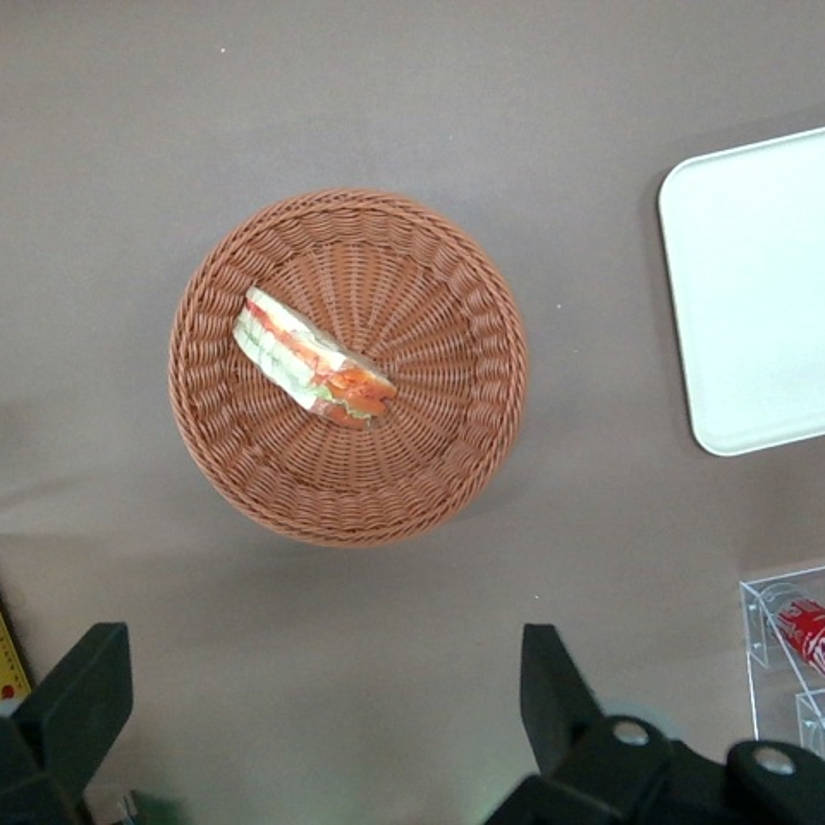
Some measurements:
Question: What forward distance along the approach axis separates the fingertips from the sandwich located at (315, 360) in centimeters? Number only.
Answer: 32.6

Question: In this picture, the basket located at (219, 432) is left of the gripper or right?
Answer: left

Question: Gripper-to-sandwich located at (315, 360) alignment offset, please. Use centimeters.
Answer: 3.3 left, then 4.3 up

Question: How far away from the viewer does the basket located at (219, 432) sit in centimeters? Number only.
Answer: 57.3

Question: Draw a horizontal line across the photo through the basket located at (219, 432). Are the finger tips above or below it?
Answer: below

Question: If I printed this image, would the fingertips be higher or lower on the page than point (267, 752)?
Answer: higher

